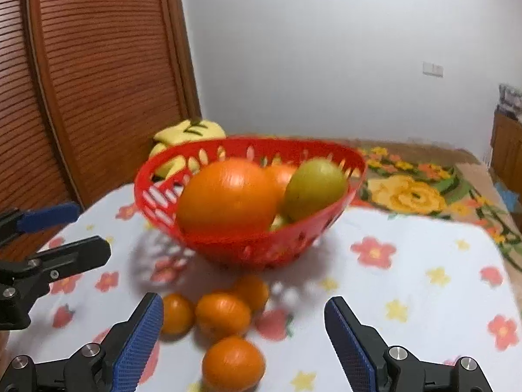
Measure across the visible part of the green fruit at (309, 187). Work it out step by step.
True size ≈ 6.1 cm
Edges: (283, 202), (340, 170)
Size in the image = √((340 - 283)² + (202 - 170)²) = 65 px
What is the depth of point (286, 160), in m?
0.359
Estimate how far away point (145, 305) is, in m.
0.100
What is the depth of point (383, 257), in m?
0.269
